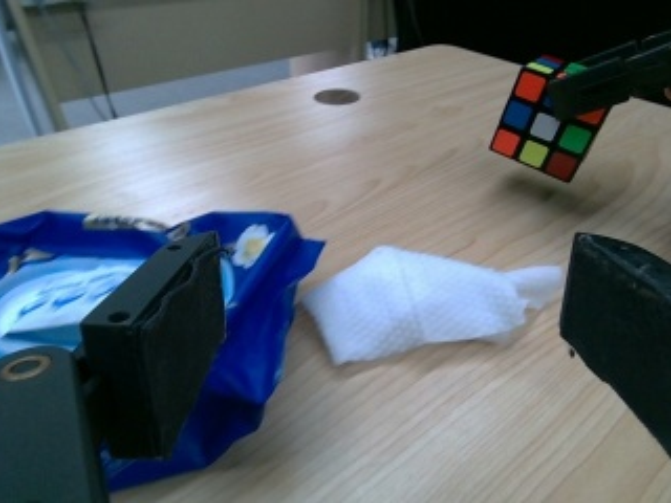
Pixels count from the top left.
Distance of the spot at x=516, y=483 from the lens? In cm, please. 16.6
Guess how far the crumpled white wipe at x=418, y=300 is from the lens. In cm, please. 21.4
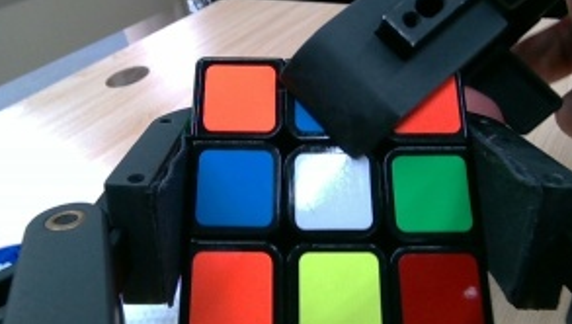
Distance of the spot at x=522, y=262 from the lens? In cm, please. 7.4
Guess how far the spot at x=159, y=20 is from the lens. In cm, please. 181.8
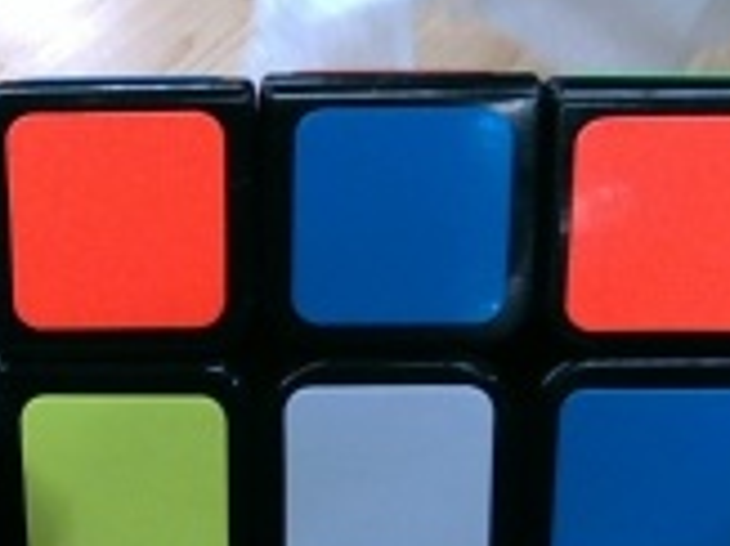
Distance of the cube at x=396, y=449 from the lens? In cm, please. 7.7
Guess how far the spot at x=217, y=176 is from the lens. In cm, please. 7.4
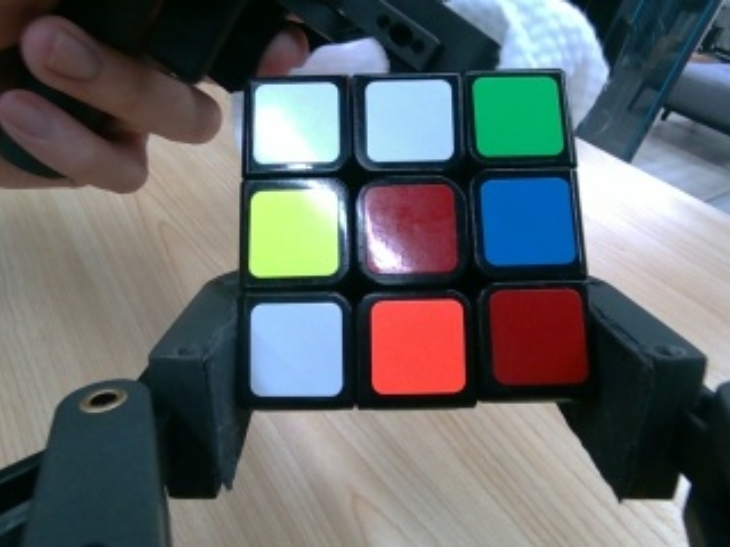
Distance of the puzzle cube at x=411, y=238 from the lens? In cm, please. 8.3
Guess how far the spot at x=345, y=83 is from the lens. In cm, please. 8.8
